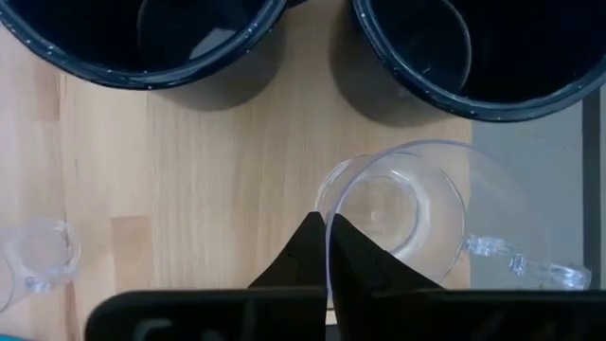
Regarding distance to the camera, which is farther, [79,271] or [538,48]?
[79,271]

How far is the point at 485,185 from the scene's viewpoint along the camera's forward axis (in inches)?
6.90

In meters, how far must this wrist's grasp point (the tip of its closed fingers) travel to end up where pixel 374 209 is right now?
0.071

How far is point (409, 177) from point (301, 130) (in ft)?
0.220

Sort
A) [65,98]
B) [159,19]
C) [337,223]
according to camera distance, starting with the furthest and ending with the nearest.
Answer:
[65,98]
[159,19]
[337,223]

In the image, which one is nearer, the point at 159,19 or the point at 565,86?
the point at 565,86

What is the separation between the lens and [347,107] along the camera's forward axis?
0.602 ft

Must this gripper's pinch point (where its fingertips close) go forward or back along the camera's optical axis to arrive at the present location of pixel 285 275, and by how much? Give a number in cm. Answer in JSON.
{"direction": "back", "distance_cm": 4.6}

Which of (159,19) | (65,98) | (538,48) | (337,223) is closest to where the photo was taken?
(337,223)

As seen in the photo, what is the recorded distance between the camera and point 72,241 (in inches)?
12.75

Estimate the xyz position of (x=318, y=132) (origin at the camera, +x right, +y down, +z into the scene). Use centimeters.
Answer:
(1.1, -2.4, 18.3)

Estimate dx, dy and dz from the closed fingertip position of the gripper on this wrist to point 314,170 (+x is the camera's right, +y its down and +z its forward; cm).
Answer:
(-0.2, -1.9, 7.4)

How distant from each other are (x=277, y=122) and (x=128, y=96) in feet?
0.737

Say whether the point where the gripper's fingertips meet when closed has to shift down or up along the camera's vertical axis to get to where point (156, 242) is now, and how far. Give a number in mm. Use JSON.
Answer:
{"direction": "down", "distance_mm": 57}

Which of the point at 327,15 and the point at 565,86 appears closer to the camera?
the point at 565,86

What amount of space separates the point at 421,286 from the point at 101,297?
0.375m

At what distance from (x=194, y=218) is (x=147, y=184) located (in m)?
0.062

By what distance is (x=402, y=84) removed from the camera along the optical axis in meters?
0.102

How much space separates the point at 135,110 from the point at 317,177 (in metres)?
0.240

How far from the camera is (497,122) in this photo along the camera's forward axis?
103 millimetres

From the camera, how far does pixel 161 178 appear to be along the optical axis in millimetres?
326

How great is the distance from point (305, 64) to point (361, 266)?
5.54 inches

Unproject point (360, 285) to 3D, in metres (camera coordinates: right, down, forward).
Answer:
(0.013, 0.025, 0.067)

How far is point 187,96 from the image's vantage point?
0.582 ft

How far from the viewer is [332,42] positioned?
18.1 centimetres

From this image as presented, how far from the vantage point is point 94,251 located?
325mm

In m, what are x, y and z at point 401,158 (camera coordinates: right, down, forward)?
(0.056, -0.008, 0.168)
